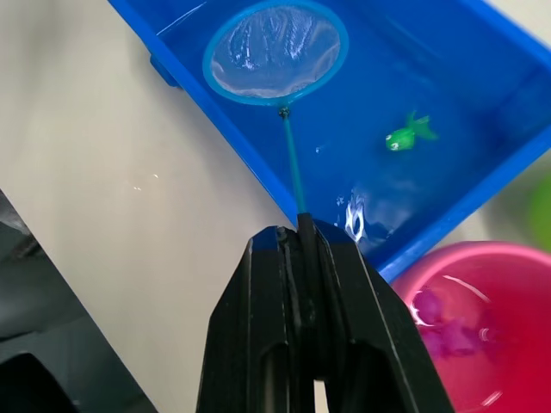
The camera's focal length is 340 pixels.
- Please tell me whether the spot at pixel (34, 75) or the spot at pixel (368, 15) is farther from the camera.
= spot at pixel (34, 75)
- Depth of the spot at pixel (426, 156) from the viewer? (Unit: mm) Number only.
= 242
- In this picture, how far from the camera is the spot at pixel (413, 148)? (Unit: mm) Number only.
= 244
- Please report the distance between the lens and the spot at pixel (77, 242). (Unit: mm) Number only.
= 274
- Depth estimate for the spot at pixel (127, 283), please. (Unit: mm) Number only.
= 259
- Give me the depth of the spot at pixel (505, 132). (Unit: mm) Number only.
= 232
